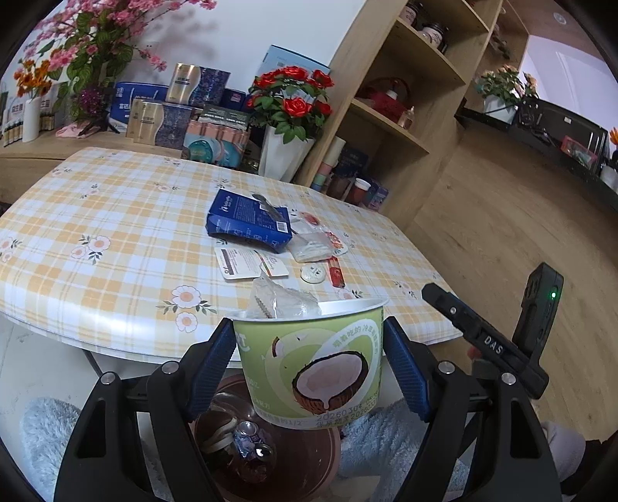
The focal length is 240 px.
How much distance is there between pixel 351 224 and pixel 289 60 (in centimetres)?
71.2

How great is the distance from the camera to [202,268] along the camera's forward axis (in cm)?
32.3

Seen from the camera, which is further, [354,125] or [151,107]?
[354,125]

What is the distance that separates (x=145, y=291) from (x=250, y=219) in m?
0.22

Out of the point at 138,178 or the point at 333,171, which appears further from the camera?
the point at 333,171

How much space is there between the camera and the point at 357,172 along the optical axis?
1.11 m

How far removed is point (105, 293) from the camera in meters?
0.21

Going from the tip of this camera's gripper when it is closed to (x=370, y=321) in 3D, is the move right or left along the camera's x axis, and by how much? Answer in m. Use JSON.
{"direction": "right", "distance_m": 0.026}

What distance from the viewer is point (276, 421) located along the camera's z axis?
0.09 m

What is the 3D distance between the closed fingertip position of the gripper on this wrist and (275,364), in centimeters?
4.8

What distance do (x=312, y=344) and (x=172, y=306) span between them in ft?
0.78

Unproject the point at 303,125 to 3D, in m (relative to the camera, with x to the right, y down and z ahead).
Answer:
(-0.011, -0.414, 0.671)

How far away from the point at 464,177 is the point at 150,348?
1077 mm

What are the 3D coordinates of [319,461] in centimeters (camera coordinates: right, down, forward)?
(2.3, 38.6, 32.4)

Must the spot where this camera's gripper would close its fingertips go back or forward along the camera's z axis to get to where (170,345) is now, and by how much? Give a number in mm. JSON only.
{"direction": "forward", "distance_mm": 92}

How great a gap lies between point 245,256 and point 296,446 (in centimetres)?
43.4

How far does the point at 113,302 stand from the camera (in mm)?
209

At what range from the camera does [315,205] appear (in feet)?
2.33

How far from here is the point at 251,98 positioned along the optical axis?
26.80 inches

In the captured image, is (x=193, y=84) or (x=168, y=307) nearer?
(x=168, y=307)

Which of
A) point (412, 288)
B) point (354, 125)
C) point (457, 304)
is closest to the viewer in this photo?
point (457, 304)

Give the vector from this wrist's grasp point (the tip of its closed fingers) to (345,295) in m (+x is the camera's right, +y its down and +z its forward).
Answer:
(0.067, 0.034, 0.286)

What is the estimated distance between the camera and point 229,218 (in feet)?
1.23

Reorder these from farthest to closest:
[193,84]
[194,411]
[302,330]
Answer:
1. [193,84]
2. [302,330]
3. [194,411]

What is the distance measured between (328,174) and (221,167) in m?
0.39

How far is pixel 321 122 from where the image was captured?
0.67 m

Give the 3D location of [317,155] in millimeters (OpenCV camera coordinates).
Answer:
(35, -340, 745)
